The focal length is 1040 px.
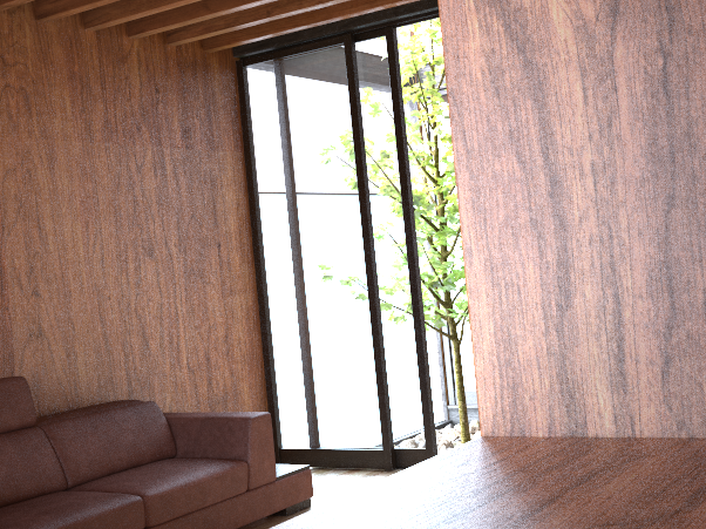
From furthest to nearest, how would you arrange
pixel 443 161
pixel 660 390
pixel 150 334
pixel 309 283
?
pixel 443 161
pixel 309 283
pixel 150 334
pixel 660 390

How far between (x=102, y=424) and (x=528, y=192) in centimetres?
381

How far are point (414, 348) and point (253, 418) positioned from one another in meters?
1.18

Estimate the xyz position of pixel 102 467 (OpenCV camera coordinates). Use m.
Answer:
(-1.01, 0.82, 4.23)

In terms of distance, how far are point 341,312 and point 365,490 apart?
4831mm

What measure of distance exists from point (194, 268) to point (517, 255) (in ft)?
15.3

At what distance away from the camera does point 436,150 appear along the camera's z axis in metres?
6.33

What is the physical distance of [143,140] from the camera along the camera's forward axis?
5131 mm

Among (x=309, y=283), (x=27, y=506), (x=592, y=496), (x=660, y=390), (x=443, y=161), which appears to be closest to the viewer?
(x=592, y=496)

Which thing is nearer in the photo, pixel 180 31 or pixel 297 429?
pixel 180 31

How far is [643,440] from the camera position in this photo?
0.75 metres

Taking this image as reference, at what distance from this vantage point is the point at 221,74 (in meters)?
5.68

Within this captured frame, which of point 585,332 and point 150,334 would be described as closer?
point 585,332

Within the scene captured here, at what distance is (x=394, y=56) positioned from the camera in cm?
529

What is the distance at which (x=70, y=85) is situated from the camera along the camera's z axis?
4763mm

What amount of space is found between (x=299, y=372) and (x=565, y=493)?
509 centimetres

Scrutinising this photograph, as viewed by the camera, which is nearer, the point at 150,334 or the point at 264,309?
the point at 150,334

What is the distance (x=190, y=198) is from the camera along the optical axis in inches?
212

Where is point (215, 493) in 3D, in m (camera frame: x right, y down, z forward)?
(-0.55, 0.91, 4.18)

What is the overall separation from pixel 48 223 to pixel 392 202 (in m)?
1.73

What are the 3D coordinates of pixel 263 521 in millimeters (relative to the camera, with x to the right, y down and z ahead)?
(-390, 1115, 4548)

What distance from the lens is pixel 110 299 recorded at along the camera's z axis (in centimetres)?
487

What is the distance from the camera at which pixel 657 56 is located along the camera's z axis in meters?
0.75
